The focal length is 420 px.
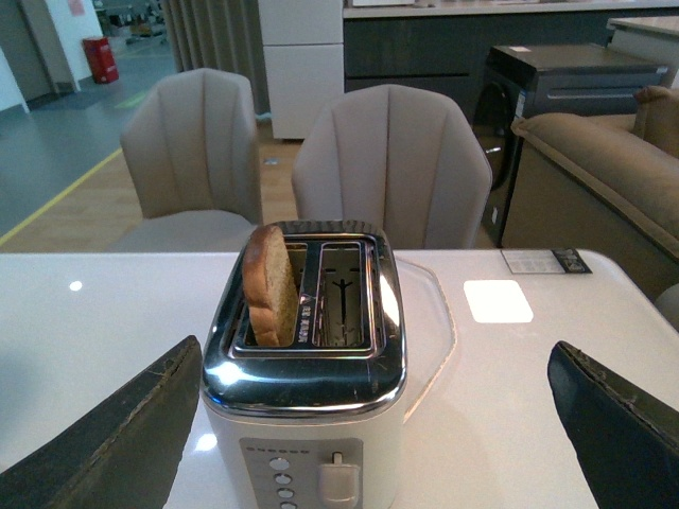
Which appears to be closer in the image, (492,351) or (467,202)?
(492,351)

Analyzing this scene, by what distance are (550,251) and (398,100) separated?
559 millimetres

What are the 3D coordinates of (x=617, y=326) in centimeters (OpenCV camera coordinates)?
(39.7, 9.5, 59.7)

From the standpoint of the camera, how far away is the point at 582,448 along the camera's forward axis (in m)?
0.09

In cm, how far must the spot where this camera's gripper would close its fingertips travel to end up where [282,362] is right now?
20.6

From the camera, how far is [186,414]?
9.0 cm

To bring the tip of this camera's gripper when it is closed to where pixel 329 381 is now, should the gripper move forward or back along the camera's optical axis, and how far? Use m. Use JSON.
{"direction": "forward", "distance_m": 0.180}

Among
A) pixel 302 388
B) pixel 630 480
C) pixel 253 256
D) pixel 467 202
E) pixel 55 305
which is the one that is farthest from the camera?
pixel 467 202

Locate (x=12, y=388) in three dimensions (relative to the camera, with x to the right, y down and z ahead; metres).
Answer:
(-0.409, 0.162, 0.522)

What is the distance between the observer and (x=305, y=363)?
0.29 metres

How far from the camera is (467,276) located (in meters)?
0.69

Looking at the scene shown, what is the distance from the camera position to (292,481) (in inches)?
12.05

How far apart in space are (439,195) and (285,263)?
2.602 ft

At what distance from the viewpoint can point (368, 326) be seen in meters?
0.32

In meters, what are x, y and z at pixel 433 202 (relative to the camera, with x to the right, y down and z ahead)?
(0.248, -0.152, 1.119)

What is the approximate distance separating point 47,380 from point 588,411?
62.7 centimetres

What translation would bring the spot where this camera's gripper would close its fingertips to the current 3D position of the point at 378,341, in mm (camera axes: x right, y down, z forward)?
(20, 38, 209)

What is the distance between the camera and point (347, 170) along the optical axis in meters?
1.09

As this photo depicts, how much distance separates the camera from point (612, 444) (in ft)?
0.26

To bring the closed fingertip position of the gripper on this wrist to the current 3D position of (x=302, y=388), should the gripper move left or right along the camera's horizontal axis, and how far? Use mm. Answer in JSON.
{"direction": "left", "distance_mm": 32}

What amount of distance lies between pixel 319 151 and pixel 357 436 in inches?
33.90

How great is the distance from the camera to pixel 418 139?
107.9 cm

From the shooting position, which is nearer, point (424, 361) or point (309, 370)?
point (309, 370)

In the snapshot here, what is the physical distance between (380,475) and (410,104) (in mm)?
947

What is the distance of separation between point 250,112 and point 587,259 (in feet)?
3.40

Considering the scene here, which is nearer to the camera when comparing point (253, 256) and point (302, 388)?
point (302, 388)

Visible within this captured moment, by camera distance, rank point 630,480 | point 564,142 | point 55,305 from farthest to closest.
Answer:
point 564,142 > point 55,305 > point 630,480
